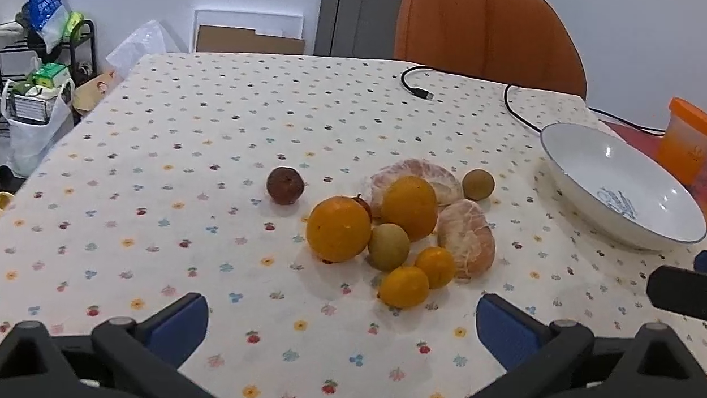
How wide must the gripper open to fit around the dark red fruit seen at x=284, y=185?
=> Something like 2.4 centimeters.
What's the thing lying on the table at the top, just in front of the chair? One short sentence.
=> It's a black cable with a plug on its end.
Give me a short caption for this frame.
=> Gripper facing assorted fruit on a patterned tablecloth
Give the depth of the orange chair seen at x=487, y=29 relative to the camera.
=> Close to 72.9 centimeters.
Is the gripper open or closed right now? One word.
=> Open
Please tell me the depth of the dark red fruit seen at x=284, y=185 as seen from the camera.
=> Close to 28.0 centimeters.
